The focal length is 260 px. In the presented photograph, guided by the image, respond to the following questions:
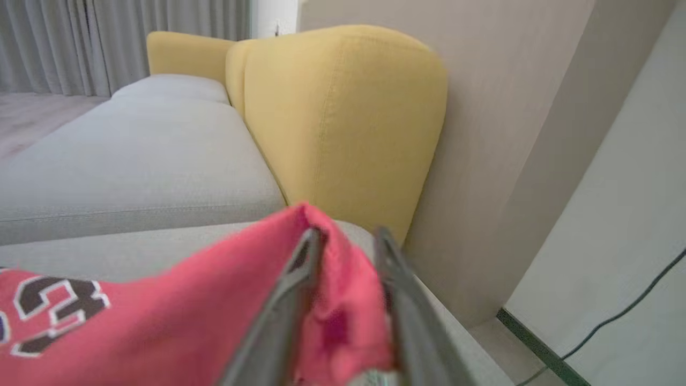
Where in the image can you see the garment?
[161, 316]

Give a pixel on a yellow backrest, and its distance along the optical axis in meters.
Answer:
[343, 117], 0.474 meters

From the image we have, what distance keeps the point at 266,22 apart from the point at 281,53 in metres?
1.92

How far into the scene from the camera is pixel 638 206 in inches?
19.81

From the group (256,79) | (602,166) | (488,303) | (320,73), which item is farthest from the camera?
(256,79)

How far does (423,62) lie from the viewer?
1.629 ft

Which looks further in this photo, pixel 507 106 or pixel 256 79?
pixel 256 79

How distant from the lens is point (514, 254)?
2.032 ft

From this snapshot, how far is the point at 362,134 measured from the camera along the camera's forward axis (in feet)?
1.64

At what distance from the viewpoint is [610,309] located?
1.823 feet

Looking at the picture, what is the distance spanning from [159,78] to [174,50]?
442 mm

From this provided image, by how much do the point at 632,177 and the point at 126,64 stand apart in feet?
12.36

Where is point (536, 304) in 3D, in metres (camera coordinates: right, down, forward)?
(0.520, 0.242, 0.699)

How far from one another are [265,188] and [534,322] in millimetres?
787

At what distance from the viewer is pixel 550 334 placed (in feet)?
2.20

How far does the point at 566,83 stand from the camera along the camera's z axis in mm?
404

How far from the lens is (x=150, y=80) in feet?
5.49

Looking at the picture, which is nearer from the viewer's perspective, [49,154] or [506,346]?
[49,154]

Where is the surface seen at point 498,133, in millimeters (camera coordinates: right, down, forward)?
(296, -156, 500)
